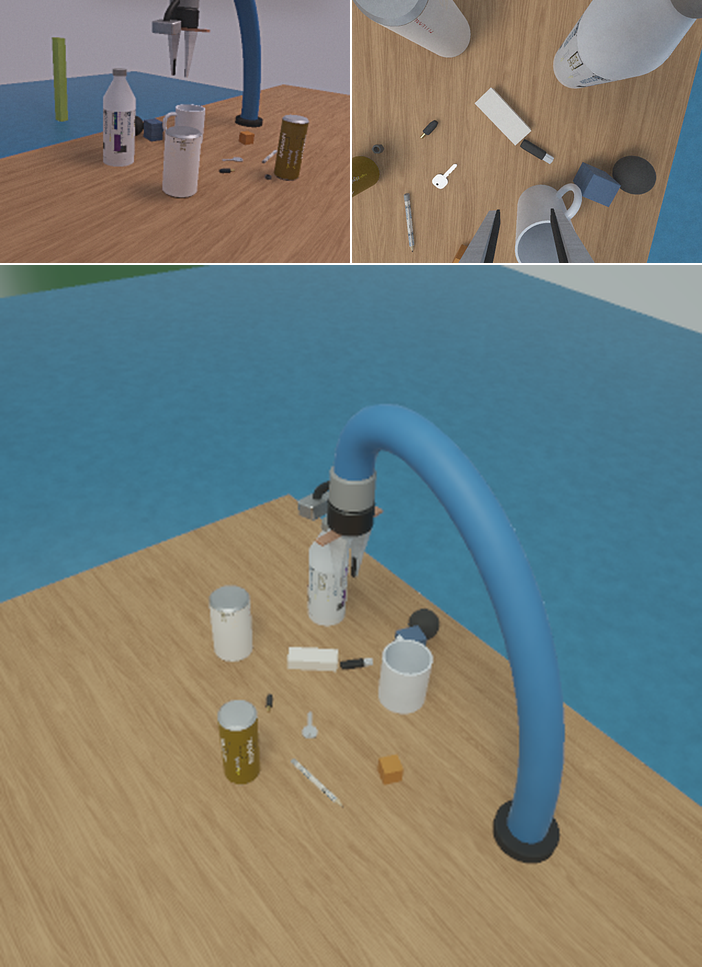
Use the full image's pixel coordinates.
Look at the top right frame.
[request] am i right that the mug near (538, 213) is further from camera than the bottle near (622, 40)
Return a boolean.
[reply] true
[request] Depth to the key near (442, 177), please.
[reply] ~29.4 cm
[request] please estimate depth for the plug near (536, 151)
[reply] ~28.1 cm
